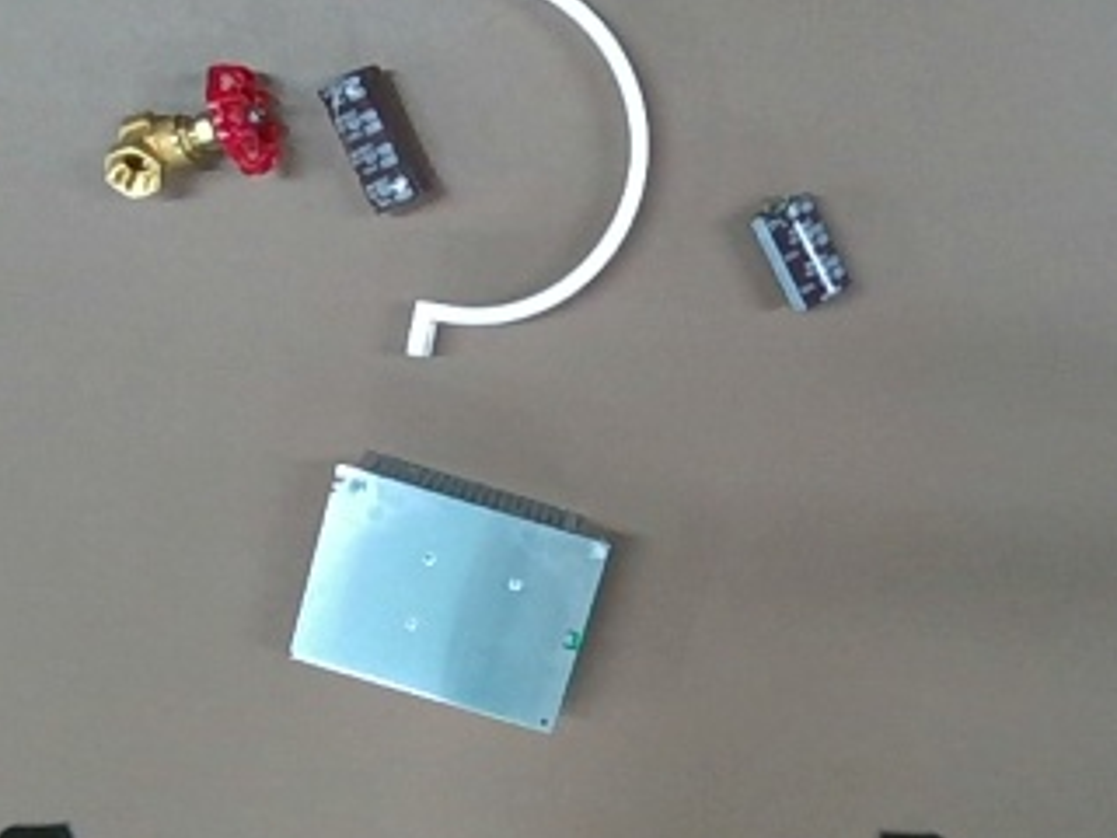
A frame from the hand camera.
With the camera turning rightward, would whatever is at the centre of the current view leave the shot later or earlier than the red valve?
later

Relative to the red valve, is the camera's pointing error a leftward one?
no

